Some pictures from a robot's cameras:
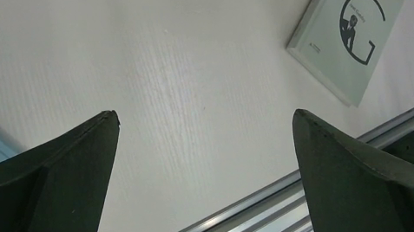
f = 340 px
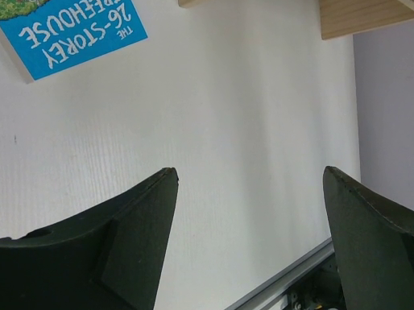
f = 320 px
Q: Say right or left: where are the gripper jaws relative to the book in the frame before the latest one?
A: left
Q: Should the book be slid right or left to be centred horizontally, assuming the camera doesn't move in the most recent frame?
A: right
